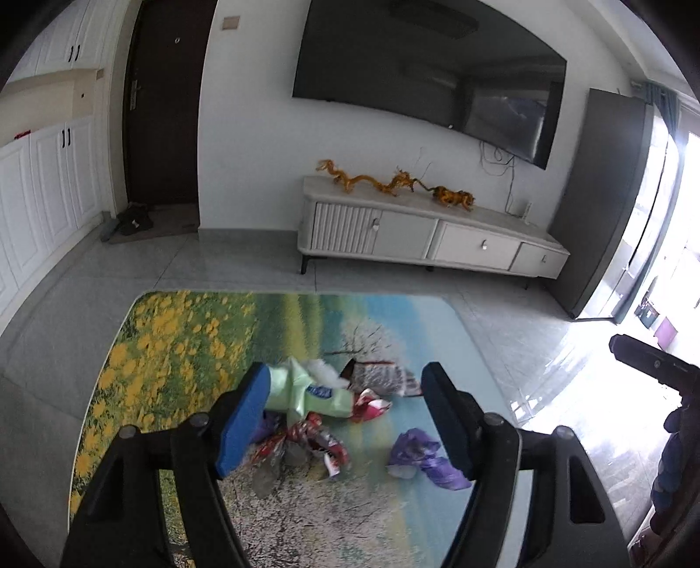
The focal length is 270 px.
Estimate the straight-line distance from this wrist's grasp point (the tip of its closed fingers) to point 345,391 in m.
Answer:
0.135

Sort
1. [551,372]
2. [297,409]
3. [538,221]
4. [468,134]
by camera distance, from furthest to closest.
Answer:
[538,221] > [468,134] > [551,372] > [297,409]

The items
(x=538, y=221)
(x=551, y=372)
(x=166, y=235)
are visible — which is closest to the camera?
(x=551, y=372)

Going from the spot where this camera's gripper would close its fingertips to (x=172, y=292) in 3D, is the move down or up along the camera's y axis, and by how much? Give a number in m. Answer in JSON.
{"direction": "up", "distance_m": 0.037}

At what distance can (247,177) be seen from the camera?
124.1 centimetres

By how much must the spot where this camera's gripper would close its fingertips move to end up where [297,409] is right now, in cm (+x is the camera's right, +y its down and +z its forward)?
(-4.6, 7.5, 10.6)

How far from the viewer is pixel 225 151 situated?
113.4cm

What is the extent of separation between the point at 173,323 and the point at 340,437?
0.963 feet

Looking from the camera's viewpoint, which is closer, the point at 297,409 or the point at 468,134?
the point at 297,409

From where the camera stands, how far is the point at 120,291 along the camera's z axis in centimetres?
98.5

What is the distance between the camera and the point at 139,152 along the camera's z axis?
57.41 inches

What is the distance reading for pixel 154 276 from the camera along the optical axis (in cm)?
111.2

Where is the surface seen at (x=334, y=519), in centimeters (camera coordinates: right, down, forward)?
(-1.2, 21.9, 19.3)

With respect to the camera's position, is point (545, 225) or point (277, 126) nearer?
point (277, 126)

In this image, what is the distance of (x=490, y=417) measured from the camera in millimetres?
72

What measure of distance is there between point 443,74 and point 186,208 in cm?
195.1

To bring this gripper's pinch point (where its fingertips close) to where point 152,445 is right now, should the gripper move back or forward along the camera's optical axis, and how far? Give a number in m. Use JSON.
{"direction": "back", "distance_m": 0.072}

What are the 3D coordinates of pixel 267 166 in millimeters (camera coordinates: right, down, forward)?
(-401, -650, 1218)

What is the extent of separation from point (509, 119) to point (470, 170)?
1.378ft

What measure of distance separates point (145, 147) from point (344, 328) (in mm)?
2268

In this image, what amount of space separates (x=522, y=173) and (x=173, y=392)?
197.7 centimetres

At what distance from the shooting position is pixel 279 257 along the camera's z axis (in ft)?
4.582

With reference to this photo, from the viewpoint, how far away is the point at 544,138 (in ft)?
3.717

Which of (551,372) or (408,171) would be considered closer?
(551,372)

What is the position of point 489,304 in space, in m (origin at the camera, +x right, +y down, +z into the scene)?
(0.818, 0.057, 1.385)

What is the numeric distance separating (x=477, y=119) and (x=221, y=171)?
1397mm

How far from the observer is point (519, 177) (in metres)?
1.375
